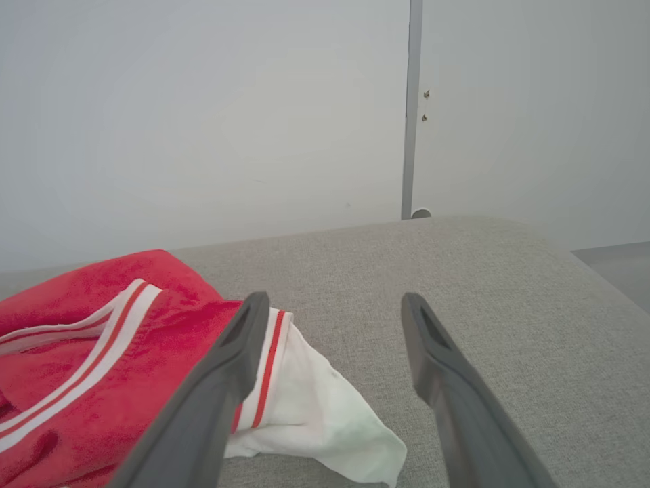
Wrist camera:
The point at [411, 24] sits 19 inches from the camera.
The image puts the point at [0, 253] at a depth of 22 inches.
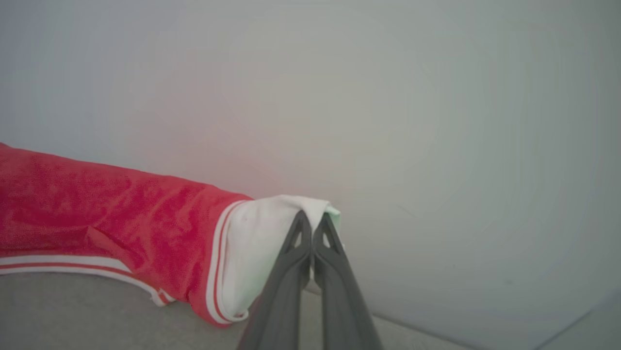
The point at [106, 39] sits 9 inches from the camera.
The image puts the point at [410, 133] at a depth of 8 inches.
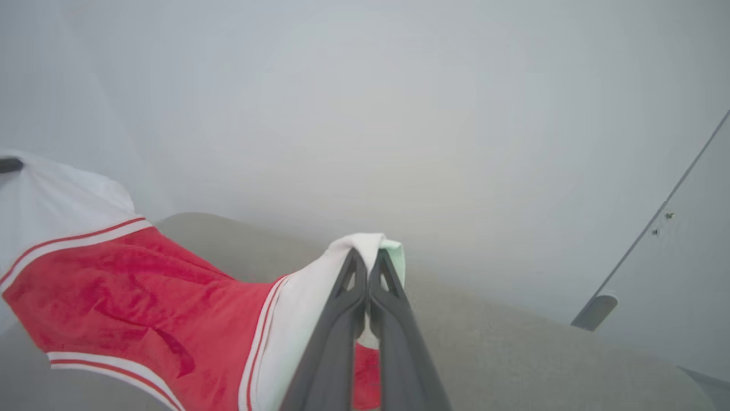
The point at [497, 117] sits 17 inches from the camera.
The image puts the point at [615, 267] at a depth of 20 inches.
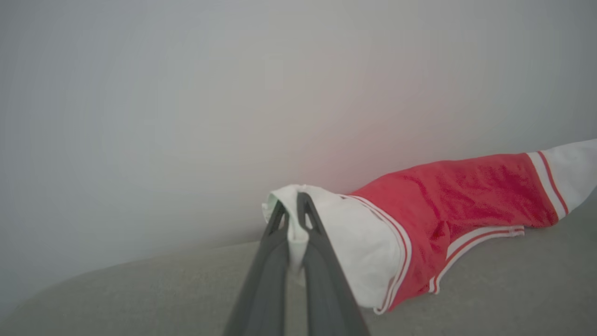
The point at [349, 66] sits 12 inches from the camera.
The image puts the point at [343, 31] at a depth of 12 inches.
